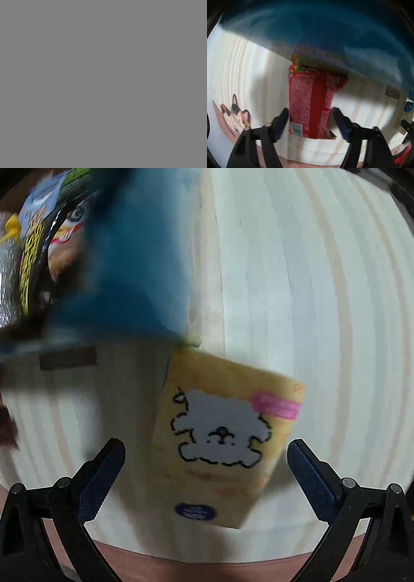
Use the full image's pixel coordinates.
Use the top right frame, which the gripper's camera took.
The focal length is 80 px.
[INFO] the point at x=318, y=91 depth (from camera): 8.6 centimeters
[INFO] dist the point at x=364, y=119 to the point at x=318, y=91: 10.4 centimeters
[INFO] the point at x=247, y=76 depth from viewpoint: 11.5 centimeters
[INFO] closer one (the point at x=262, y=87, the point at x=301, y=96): the point at x=301, y=96
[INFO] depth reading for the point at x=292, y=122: 9.5 centimeters
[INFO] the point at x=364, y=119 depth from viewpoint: 10.9 centimeters
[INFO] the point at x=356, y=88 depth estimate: 10.7 centimeters
